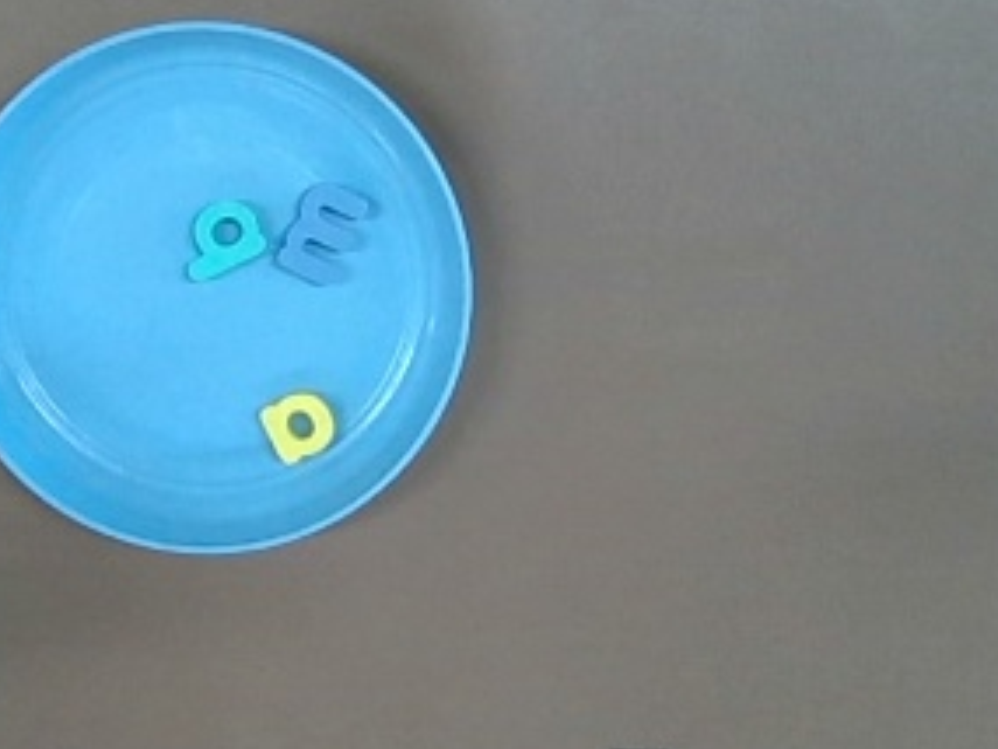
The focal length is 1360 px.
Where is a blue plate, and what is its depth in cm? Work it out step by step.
Pixel: (120, 376)
Endpoints: (204, 26), (204, 551)
Apparent span = 551 − 26 = 525 px
True span ≈ 19.7 cm
Distance from the camera = focal length × true span ÷ apparent span = 1360 × 19.7 ÷ 525 = 51.0 cm
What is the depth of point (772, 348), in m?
0.524
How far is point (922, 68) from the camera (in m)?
0.509
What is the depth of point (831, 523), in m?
0.532
